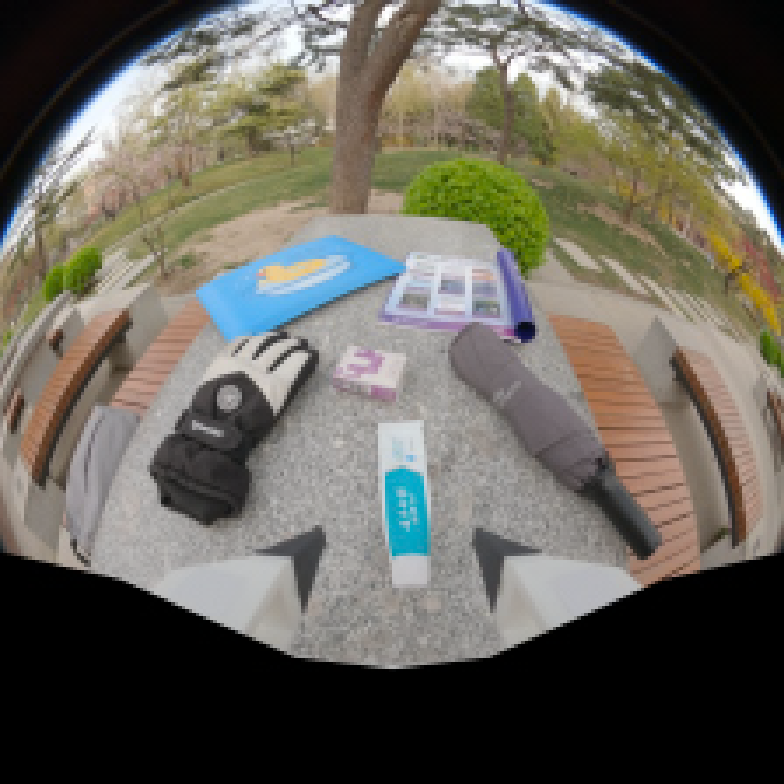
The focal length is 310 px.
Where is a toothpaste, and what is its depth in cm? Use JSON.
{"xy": [400, 446], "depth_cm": 29.0}
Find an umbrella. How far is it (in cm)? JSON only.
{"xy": [540, 418], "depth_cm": 26.6}
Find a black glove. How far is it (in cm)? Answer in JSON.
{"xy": [201, 470], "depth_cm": 22.3}
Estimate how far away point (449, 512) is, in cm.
24.9
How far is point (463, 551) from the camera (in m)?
0.23
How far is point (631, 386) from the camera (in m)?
0.87
